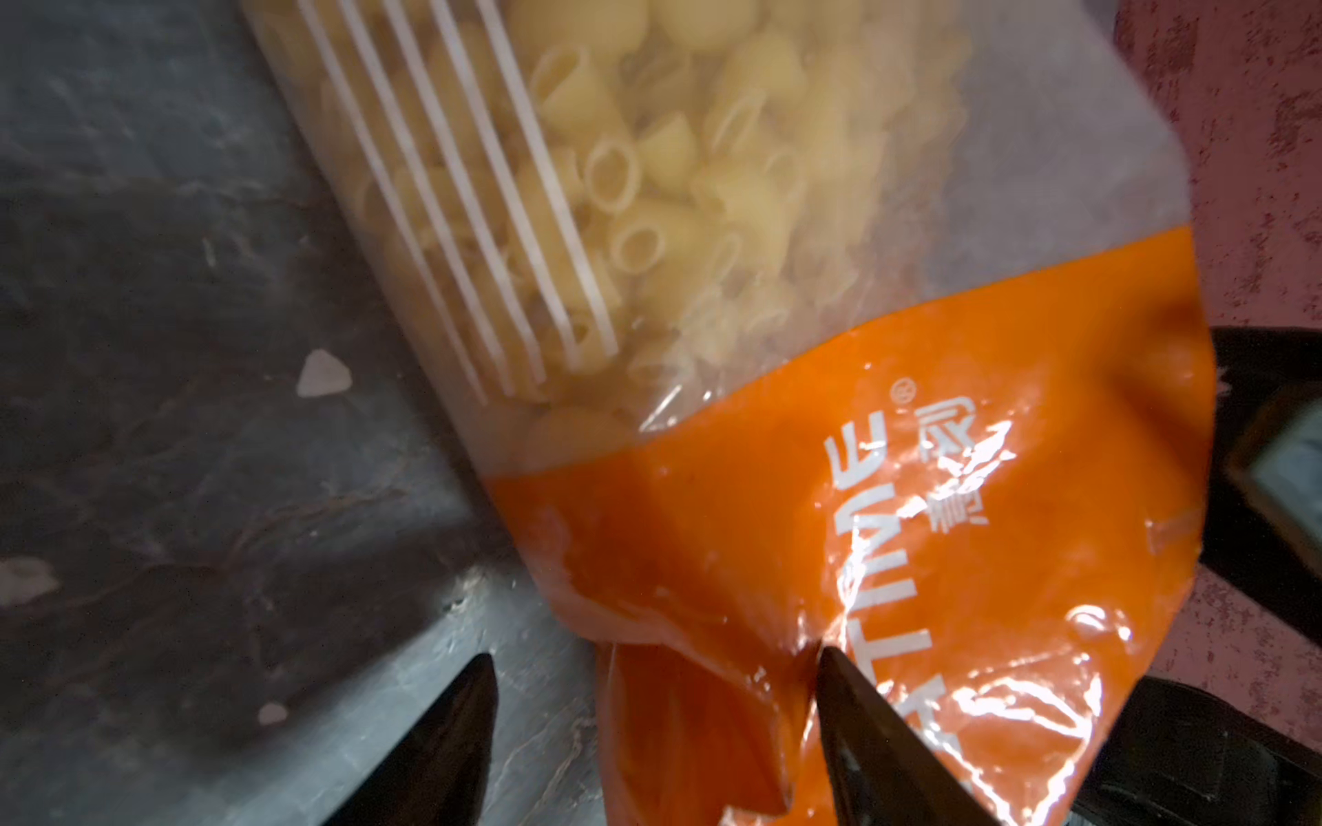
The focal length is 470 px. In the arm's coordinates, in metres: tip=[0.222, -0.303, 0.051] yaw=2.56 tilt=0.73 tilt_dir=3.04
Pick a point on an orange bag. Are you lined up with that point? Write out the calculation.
Orange bag: pixel (782, 256)
Spot straight below the gripper: (553, 588)
Offset right in the picture ≈ 0.012 m
Offset up in the picture ≈ 0.076 m
Picture right, in the arm's axes = (cos(yaw), sin(yaw)) = (cos(2.56), sin(2.56)) = (-0.836, 0.549)
Picture up, in the arm's axes = (-sin(yaw), cos(yaw)) = (-0.549, -0.836)
Move = offset right · picture right + offset up · picture up = 0.012 · (-0.836, 0.549) + 0.076 · (-0.549, -0.836) = (-0.052, -0.057) m
Target = tip + move = (0.222, -0.303) + (-0.052, -0.057) = (0.170, -0.360) m
Distance to move = √((-0.052)² + (-0.057)²) = 0.077 m
Lined up (within 0.02 m)? 0.077 ≥ 0.02, so no
